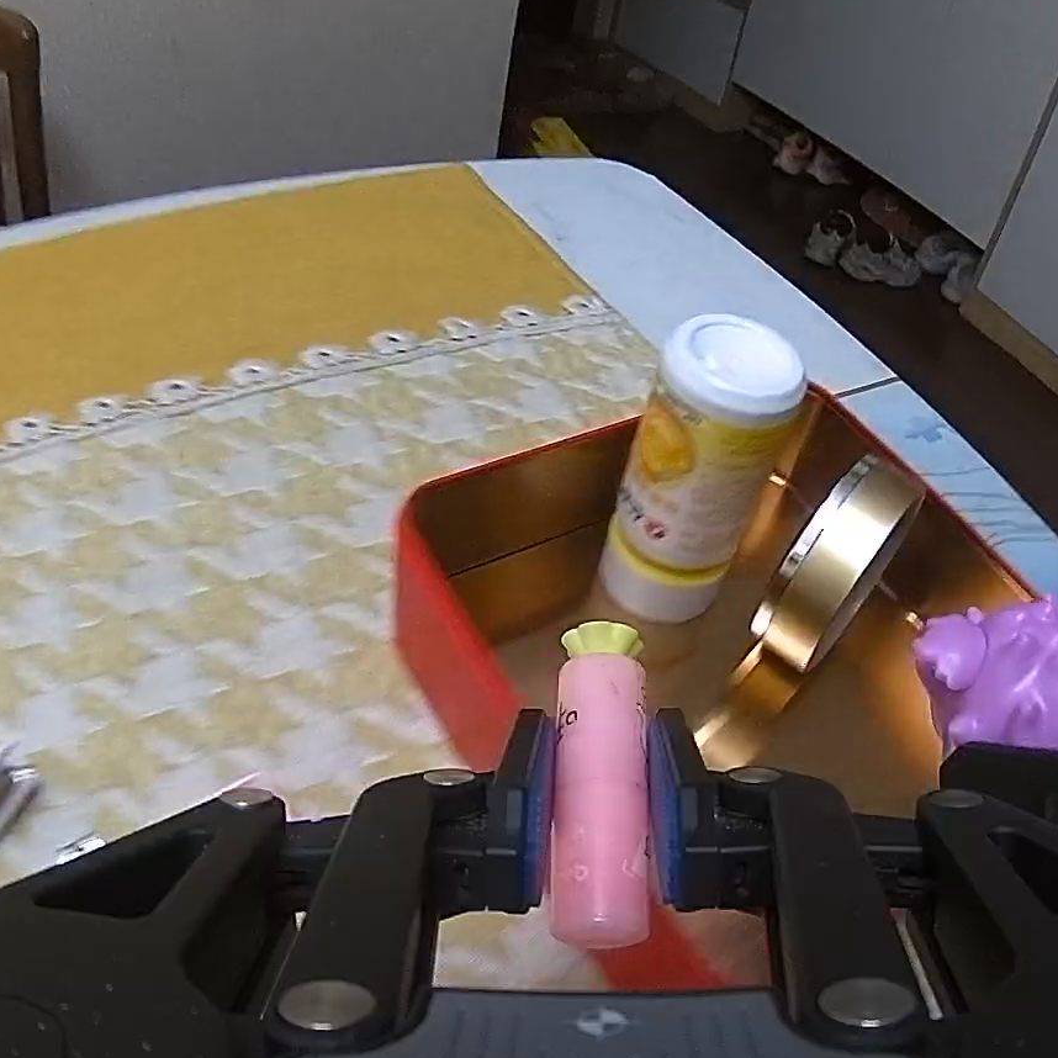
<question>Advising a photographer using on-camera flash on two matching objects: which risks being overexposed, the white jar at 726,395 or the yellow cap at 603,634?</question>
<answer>the yellow cap</answer>
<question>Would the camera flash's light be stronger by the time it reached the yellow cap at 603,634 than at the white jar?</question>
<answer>yes</answer>
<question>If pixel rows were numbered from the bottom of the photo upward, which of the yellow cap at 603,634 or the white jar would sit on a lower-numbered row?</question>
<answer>the yellow cap</answer>
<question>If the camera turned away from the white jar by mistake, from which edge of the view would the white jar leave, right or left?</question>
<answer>right</answer>
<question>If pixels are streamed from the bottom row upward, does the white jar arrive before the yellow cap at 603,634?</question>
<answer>no</answer>
